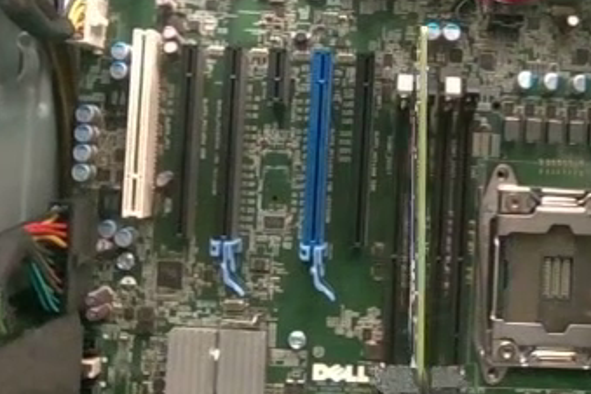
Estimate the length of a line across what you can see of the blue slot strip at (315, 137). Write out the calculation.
True size ≈ 10.9 cm
Opposite edges: (314, 51), (318, 290)
Apparent size = √((318 − 314)² + (290 − 51)²) = 239 px
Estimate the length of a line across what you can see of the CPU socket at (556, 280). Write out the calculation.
True size ≈ 8.4 cm
Opposite edges: (554, 368), (560, 189)
Apparent size = √((560 − 554)² + (368 − 189)²) = 179 px
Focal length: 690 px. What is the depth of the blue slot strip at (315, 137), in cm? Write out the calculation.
Depth = focal length × true size / apparent size = 690 × 10.9 / 239 = 31.5 cm
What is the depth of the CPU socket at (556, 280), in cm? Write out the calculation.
Depth = focal length × true size / apparent size = 690 × 8.4 / 179 = 32.4 cm
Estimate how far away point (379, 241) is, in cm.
32.5
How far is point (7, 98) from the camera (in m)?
0.278
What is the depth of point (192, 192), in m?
0.318
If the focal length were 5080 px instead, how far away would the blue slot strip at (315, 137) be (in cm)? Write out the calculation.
Depth = focal length × true size / apparent size = 5080 × 10.9 / 239 = 231.7 cm
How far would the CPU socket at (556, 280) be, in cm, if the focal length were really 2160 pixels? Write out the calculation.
Depth = focal length × true size / apparent size = 2160 × 8.4 / 179 = 101.4 cm
